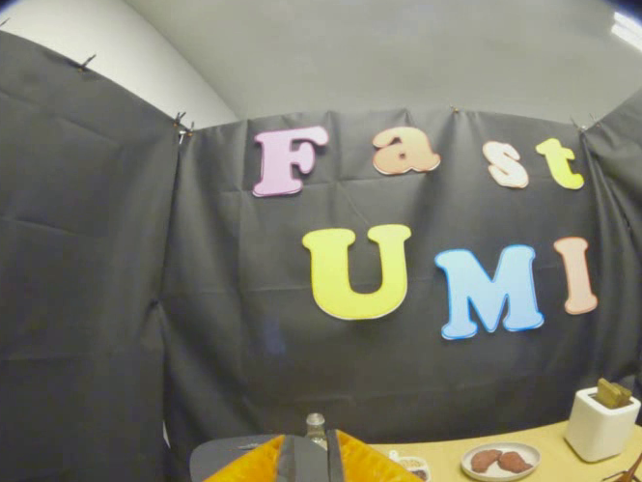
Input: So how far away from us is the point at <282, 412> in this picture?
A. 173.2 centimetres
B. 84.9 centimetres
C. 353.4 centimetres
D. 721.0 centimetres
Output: B.
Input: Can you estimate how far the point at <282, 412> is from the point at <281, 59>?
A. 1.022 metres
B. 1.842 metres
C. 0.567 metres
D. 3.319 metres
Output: D.
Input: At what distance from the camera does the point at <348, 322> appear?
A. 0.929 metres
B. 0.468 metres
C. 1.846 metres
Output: A.
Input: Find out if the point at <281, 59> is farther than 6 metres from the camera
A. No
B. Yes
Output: A.
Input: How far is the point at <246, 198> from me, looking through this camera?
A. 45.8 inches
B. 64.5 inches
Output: A.
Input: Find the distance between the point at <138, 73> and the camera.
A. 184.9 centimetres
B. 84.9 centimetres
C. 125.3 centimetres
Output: A.
